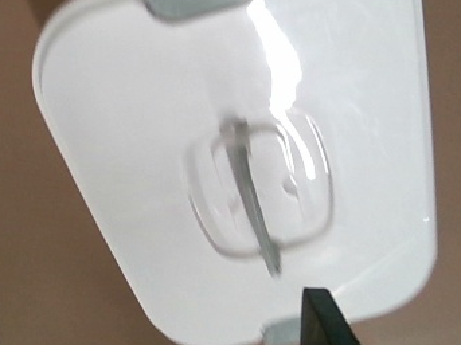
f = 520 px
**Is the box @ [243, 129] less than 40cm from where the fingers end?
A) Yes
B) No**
A) Yes

